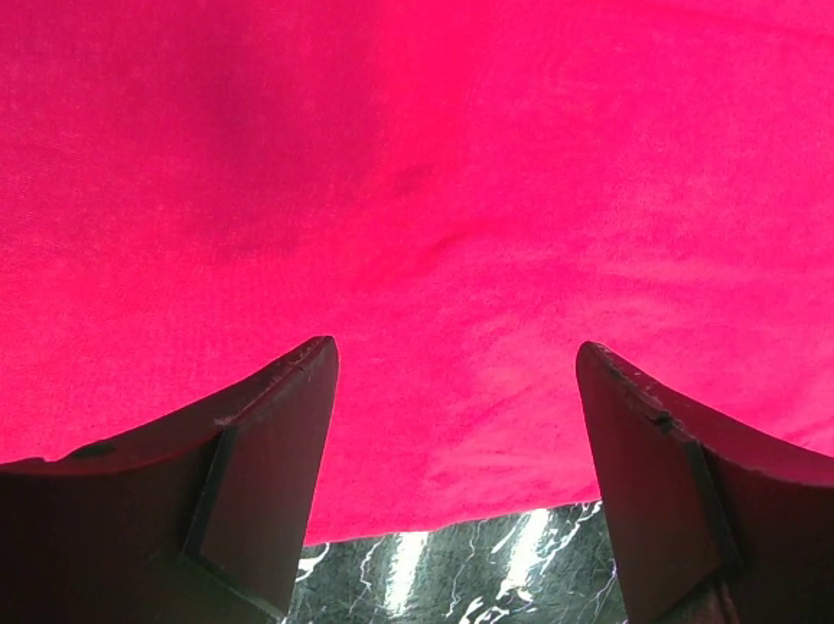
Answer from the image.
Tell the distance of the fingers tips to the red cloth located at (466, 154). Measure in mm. 72 millimeters
